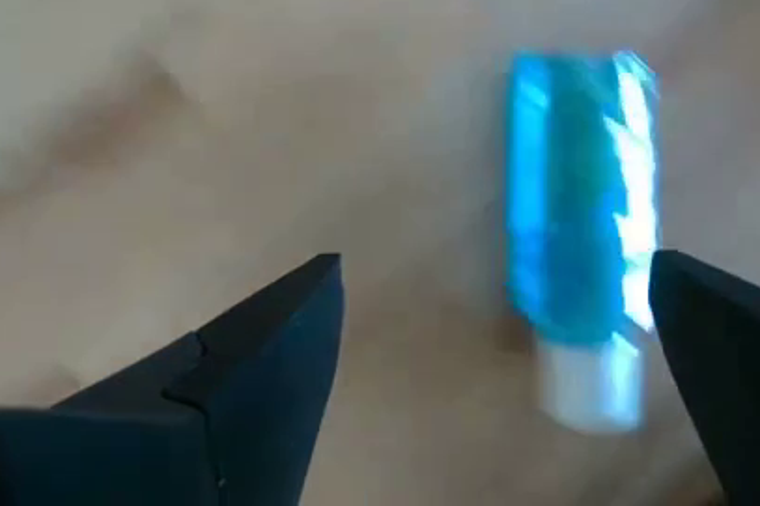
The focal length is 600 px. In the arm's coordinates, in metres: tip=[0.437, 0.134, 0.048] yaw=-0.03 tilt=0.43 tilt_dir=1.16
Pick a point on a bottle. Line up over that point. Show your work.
Bottle: at (579, 228)
Going straight down, the gripper lands at: (467, 250)
Offset right in the image ≈ 0.020 m
Offset up in the image ≈ 0.007 m
Image right, in the arm's axes = (cos(yaw), sin(yaw)) = (cos(-0.03), sin(-0.03)) = (1.000, -0.030)
Image up, in the arm's axes = (-sin(yaw), cos(yaw)) = (0.030, 1.000)
Move = offset right × image right + offset up × image up = 0.020 × (1.000, -0.030) + 0.007 × (0.030, 1.000) = (0.020, 0.006) m
Target = tip + move = (0.437, 0.134) + (0.020, 0.006) = (0.457, 0.140) m
Length of the move = √(0.020² + 0.006²) = 0.021 m
Lined up before the move (within 0.02 m)? 0.021 ≥ 0.02, so no
